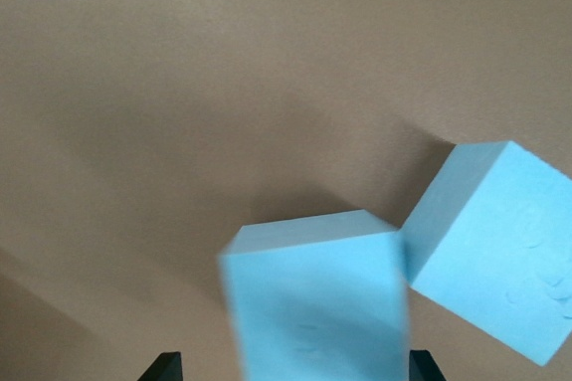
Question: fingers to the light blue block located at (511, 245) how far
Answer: 97 millimeters in a straight line.

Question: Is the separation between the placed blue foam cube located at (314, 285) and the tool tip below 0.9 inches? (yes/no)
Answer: no

